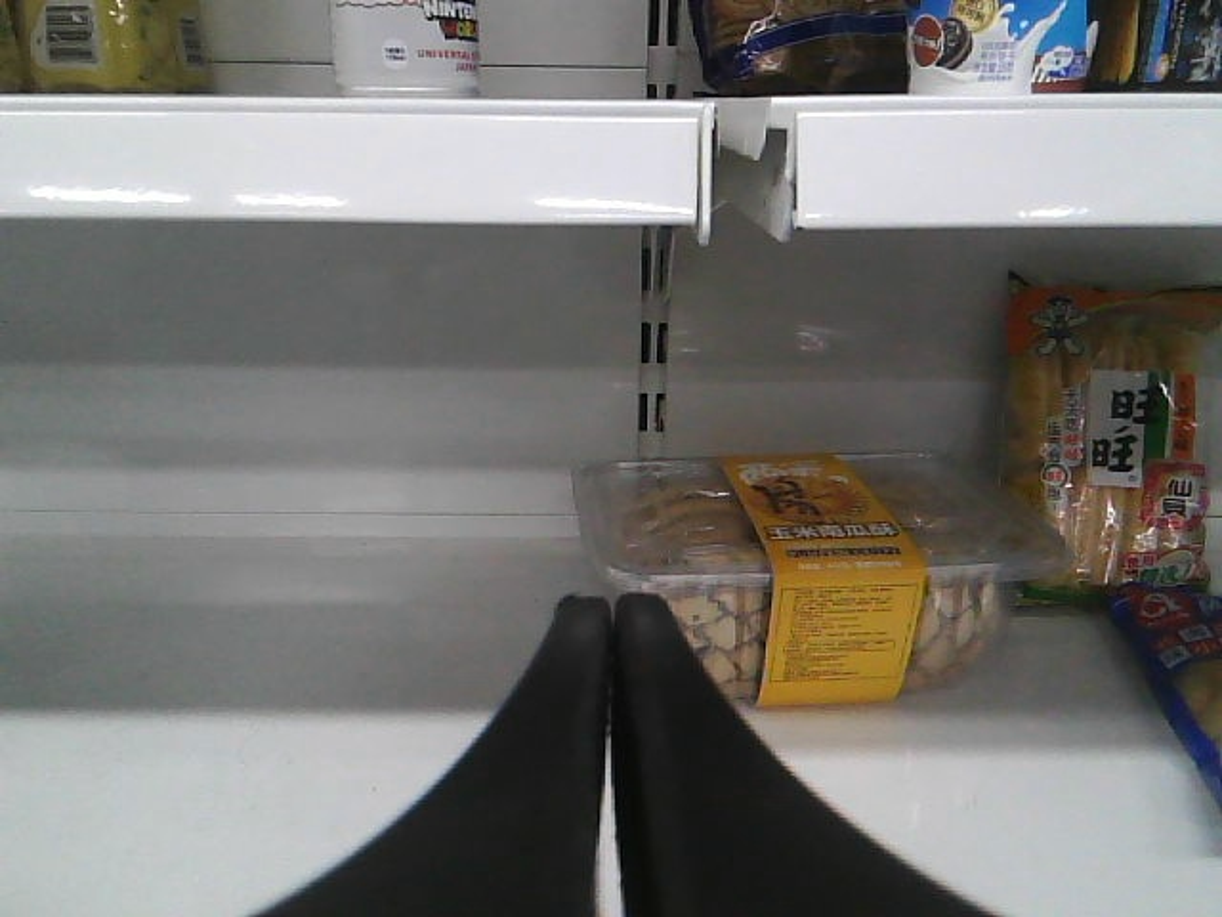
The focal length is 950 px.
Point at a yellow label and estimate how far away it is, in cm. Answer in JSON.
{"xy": [802, 575], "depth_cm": 44.0}
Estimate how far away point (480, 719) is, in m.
0.478
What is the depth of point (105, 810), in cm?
41.8
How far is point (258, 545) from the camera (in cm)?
66.1
